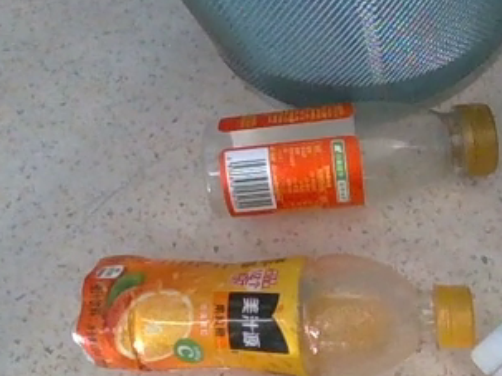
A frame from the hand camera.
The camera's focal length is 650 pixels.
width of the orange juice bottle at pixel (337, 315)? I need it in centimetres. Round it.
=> about 5 cm
